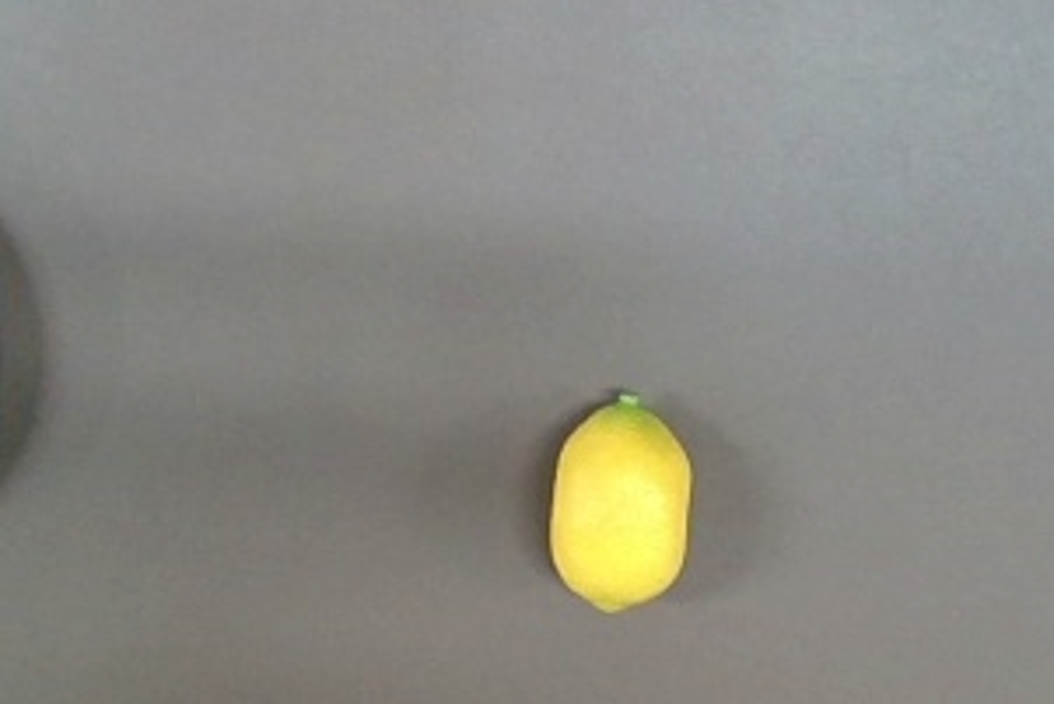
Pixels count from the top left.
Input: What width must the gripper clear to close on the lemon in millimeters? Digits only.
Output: 56
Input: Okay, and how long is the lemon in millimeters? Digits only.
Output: 93
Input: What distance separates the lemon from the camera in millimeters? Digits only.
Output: 561
